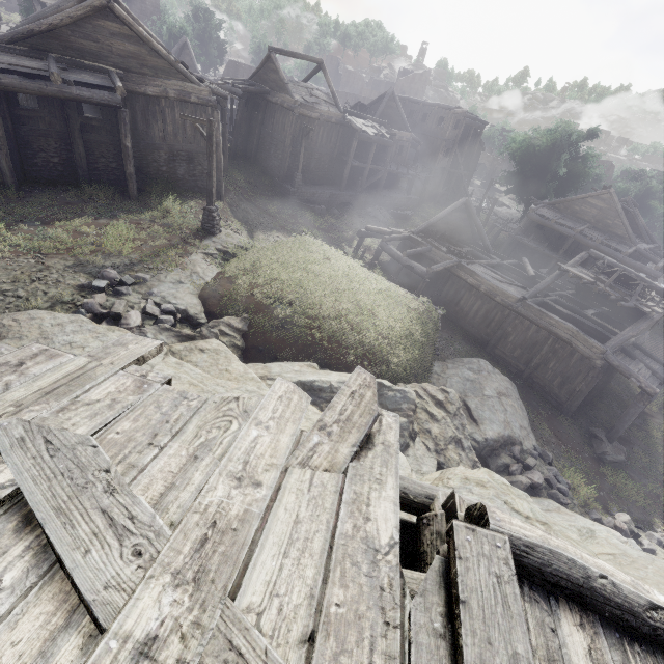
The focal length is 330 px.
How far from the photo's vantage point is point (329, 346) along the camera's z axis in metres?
11.6

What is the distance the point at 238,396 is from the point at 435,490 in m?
2.12

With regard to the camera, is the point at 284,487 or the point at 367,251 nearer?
the point at 284,487

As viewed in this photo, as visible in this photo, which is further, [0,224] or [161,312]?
[0,224]

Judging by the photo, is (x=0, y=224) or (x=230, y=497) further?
(x=0, y=224)

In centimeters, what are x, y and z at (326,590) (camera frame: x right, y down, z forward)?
(-4, 159, 204)

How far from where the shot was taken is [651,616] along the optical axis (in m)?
2.35

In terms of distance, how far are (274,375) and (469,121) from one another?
40.5 meters

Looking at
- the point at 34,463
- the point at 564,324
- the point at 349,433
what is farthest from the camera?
the point at 564,324

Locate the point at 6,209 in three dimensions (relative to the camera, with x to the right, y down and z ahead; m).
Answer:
(-13.29, -5.03, 13.57)

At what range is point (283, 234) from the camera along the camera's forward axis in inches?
953

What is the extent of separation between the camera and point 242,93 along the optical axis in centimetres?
2773

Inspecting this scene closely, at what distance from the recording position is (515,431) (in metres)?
13.4

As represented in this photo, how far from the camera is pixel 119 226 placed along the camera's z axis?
1459cm

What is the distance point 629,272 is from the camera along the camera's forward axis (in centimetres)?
1816

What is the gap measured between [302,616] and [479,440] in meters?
12.3

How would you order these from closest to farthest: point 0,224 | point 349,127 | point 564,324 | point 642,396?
point 0,224 < point 642,396 < point 564,324 < point 349,127

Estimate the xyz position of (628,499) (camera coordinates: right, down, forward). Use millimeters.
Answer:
(12240, 6924, 13719)

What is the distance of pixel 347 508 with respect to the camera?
255 cm

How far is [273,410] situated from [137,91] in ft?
67.7

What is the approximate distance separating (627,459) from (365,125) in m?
29.6

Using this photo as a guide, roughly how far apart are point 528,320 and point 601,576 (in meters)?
18.2

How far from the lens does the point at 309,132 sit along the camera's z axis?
25.5 metres
